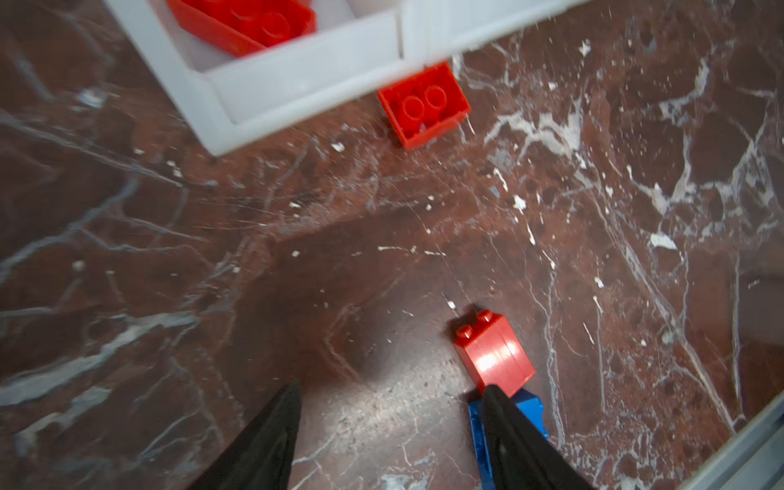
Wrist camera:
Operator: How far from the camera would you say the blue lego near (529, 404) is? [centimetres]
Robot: Roughly 16.0 cm
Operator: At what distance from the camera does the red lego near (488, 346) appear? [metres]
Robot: Roughly 0.159 m
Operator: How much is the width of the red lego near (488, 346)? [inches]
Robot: Roughly 1.3 in
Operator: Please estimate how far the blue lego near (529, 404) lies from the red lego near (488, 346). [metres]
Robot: Roughly 0.040 m
